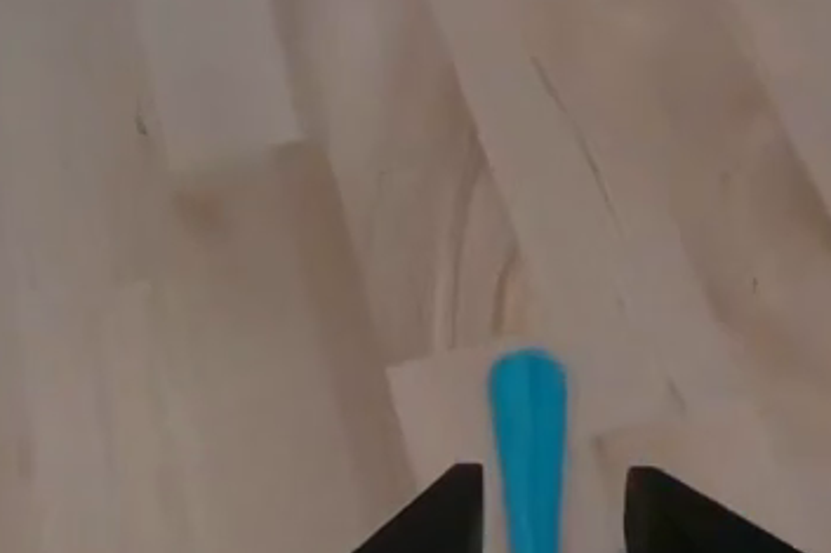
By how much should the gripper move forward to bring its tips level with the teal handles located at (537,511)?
66 mm.
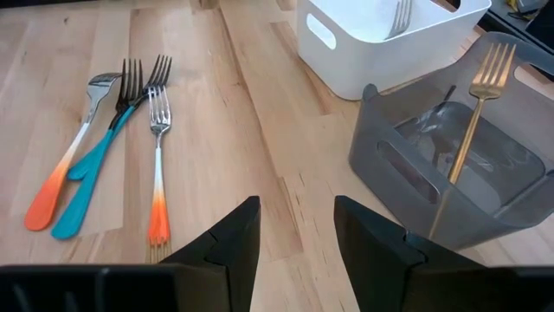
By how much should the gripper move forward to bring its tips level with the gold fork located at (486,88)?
177 mm.
